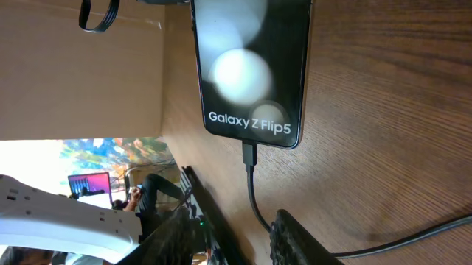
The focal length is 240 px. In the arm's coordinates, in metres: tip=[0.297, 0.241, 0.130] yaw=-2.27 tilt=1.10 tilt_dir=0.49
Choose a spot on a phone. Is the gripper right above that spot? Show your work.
Phone: at (251, 32)
Going straight down, the gripper lands at: (415, 175)
Gap right in the image ≈ -0.036 m
Gap up in the image ≈ 0.087 m
Image right, in the arm's axes = (cos(yaw), sin(yaw)) = (cos(-2.27), sin(-2.27)) = (-0.644, -0.765)
Image up, in the arm's axes = (-sin(yaw), cos(yaw)) = (0.765, -0.644)
Move = gap right × image right + gap up × image up = -0.036 × (-0.644, -0.765) + 0.087 × (0.765, -0.644) = (0.090, -0.028) m
Target = tip + move = (0.297, 0.241) + (0.090, -0.028) = (0.387, 0.213) m
Distance to move = √(0.090² + (-0.028)²) = 0.094 m
Lined up (within 0.02 m)? 0.094 ≥ 0.02, so no
